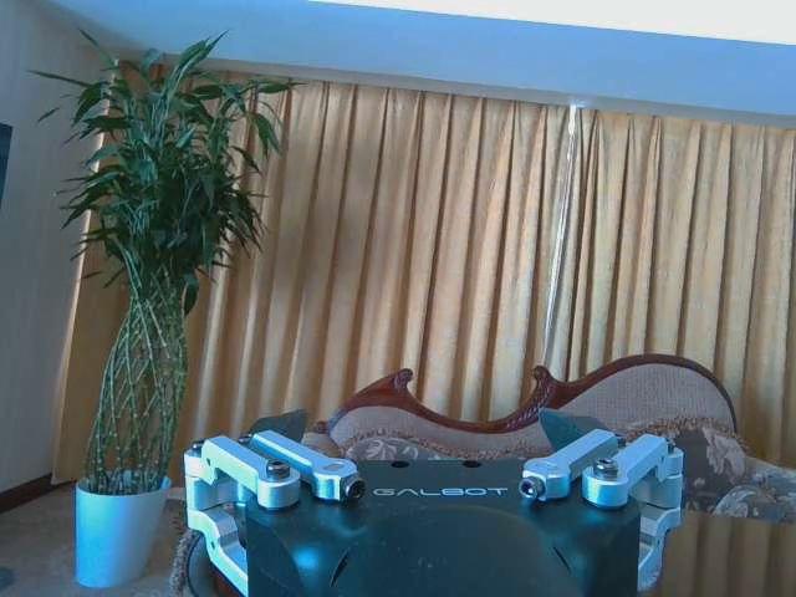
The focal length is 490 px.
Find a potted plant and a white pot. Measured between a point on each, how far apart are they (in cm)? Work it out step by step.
Potted plant: pixel (162, 193), depth ≈ 181.4 cm
White pot: pixel (115, 525), depth ≈ 178.3 cm
Gap in the image plane ≈ 123.7 cm
Depth gap = 181.4 - 178.3 = 3.1 cm
Straight-line distance = sqrt(gap in the image plane^2 + depth gap^2) = sqrt(123.7^2 + 3.1^2) = 123.7 cm
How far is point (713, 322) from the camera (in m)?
2.56
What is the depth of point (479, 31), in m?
1.94
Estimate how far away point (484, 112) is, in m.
2.64
